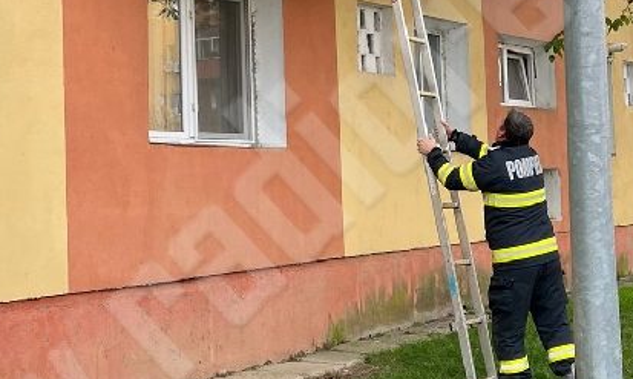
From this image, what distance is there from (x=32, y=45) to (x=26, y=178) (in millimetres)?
826

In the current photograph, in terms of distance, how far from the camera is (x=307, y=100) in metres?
9.13

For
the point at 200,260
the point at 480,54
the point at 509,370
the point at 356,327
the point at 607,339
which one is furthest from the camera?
the point at 480,54

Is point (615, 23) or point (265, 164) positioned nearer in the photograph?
point (265, 164)

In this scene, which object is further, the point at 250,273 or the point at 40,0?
the point at 250,273

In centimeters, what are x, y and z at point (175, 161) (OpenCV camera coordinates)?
(-101, -20, 770)

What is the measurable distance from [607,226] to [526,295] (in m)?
3.29

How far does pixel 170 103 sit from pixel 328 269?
7.13 feet

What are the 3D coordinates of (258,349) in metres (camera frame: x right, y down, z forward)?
(-0.45, 1.23, 8.41)

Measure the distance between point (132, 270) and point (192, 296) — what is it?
0.62 m

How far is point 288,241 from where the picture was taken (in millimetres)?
8827

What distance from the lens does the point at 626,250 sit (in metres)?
15.2

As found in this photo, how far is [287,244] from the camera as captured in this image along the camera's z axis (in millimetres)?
8806

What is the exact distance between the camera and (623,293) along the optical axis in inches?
502

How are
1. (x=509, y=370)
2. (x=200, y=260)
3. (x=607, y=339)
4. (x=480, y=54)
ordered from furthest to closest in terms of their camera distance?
(x=480, y=54)
(x=200, y=260)
(x=509, y=370)
(x=607, y=339)

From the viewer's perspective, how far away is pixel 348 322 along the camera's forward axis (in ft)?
31.1

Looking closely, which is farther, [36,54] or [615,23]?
[615,23]

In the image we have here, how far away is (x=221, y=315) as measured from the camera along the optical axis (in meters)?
8.07

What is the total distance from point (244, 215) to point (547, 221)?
257cm

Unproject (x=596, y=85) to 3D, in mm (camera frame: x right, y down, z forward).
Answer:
(889, -329, 3328)

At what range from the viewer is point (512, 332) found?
6551mm

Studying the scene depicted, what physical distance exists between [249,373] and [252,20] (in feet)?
9.41

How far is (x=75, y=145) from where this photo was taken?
6.94 meters
